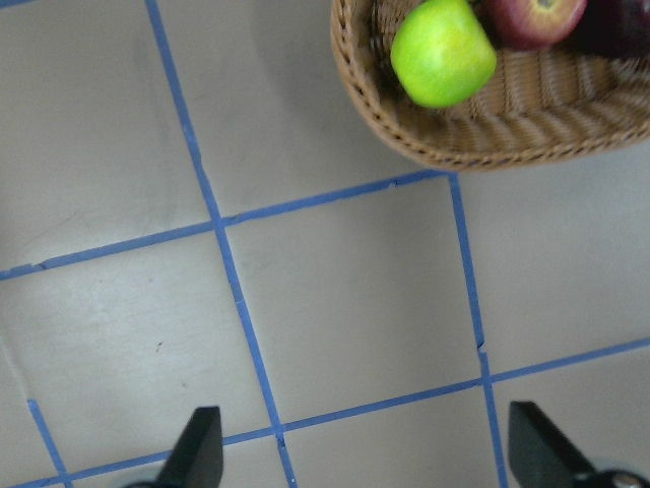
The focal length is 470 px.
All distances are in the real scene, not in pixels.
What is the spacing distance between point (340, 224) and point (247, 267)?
104 mm

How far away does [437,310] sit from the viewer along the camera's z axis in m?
0.50

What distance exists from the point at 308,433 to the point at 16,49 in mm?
475

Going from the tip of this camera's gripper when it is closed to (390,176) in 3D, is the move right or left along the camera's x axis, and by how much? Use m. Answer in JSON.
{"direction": "right", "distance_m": 0.050}

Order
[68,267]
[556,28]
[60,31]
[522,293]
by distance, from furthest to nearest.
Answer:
[522,293] → [68,267] → [60,31] → [556,28]

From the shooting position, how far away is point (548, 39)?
0.37 meters

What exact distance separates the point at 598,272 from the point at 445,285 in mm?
164

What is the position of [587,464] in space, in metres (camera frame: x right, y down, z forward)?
(0.062, 0.053, 0.112)

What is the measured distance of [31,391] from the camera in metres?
0.50

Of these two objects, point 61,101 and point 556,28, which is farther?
point 61,101

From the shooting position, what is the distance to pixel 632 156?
0.47m

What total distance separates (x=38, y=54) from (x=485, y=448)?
612 millimetres

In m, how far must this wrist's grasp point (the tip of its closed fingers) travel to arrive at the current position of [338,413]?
0.38

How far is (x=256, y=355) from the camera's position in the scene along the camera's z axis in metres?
0.50

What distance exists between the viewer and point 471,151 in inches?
15.78

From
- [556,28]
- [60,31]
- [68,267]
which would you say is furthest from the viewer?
[68,267]

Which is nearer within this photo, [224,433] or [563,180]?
[563,180]

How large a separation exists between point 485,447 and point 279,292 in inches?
11.87

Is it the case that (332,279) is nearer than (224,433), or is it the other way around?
(332,279)

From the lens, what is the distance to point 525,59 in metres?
0.43

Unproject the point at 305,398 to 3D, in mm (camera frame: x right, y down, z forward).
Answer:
(-24, 168, 515)

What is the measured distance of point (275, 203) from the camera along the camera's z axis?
46.3cm

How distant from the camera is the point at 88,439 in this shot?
515 mm

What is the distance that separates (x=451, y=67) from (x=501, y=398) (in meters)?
0.36

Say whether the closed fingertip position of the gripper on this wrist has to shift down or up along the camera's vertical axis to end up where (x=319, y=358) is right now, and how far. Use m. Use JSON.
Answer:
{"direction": "down", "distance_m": 0.064}

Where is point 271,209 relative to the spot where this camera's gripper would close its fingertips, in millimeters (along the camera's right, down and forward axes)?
(-66, -91, 304)

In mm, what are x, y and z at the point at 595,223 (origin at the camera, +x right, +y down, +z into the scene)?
(276, -21, 484)
